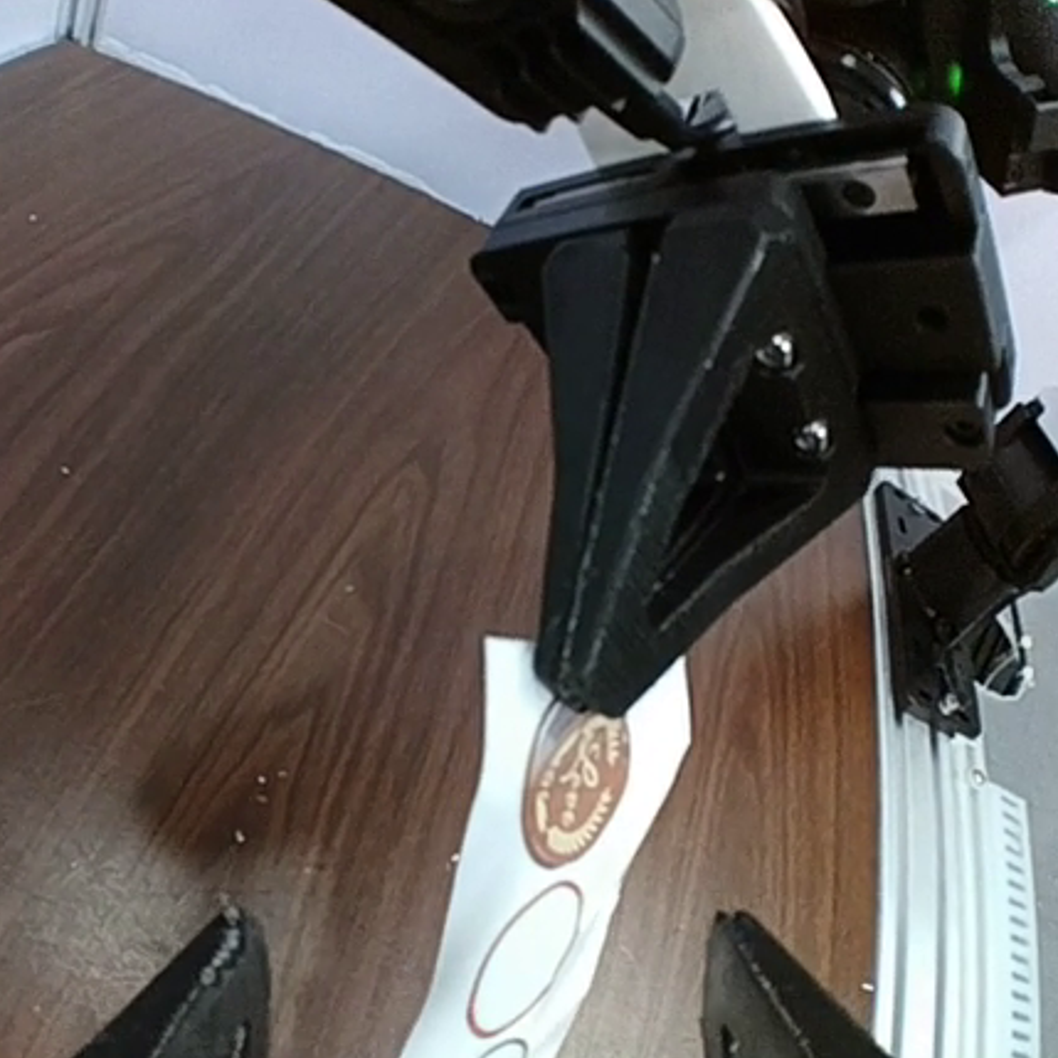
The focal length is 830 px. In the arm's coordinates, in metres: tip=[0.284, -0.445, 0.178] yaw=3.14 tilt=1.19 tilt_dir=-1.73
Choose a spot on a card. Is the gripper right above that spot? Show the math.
Card: at (536, 933)
Going straight down, the gripper lands at: (276, 1054)
Error right in the picture ≈ 0.021 m
Error up in the picture ≈ 0.011 m
Picture right, in the arm's axes = (cos(yaw), sin(yaw)) = (cos(3.14), sin(3.14)) = (-1.000, 0.002)
Picture up, in the arm's axes = (-sin(yaw), cos(yaw)) = (-0.002, -1.000)
Move = error right × picture right + error up × picture up = 0.021 × (-1.000, 0.002) + 0.011 × (-0.002, -1.000) = (-0.021, -0.011) m
Target = tip + move = (0.284, -0.445) + (-0.021, -0.011) = (0.263, -0.456) m
Distance to move = √((-0.021)² + (-0.011)²) = 0.024 m
Lined up (within 0.02 m)? 0.024 ≥ 0.02, so no
